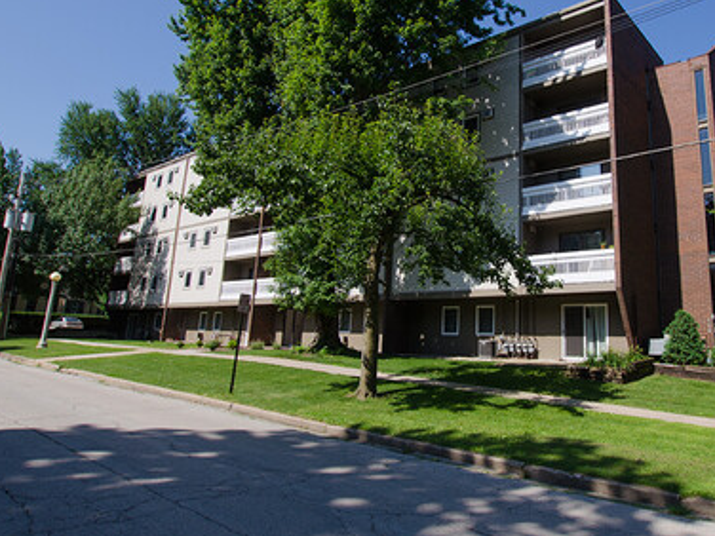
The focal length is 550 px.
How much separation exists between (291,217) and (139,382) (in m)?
6.68

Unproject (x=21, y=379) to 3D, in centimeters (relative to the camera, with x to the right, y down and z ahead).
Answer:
(-938, 305, 1823)

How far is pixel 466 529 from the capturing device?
5.46 m

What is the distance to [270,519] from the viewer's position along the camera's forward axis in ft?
18.7

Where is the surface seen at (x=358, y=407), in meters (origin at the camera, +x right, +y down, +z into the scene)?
(0.12, 3.06, 12.80)

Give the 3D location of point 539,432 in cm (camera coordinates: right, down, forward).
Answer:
(336, 300, 999)

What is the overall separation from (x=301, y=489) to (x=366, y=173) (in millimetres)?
7948

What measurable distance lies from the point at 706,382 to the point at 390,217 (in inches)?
438

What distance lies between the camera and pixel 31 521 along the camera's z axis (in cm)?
576

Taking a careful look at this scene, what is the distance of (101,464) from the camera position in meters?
7.96

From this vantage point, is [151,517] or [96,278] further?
[96,278]

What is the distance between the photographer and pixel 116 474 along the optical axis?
7.48 m

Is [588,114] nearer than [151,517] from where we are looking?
No

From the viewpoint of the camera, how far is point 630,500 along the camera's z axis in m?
6.58

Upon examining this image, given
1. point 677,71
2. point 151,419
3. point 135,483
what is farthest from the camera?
point 677,71

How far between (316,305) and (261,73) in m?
9.99

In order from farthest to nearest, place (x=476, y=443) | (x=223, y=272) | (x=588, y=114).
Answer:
(x=223, y=272) → (x=588, y=114) → (x=476, y=443)

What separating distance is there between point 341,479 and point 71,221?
40233 mm

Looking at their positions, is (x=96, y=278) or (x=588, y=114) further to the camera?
(x=96, y=278)

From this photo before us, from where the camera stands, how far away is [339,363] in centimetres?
2133

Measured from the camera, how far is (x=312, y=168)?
1334cm

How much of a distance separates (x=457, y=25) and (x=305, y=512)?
784 inches

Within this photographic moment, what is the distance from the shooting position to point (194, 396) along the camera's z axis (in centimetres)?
1483
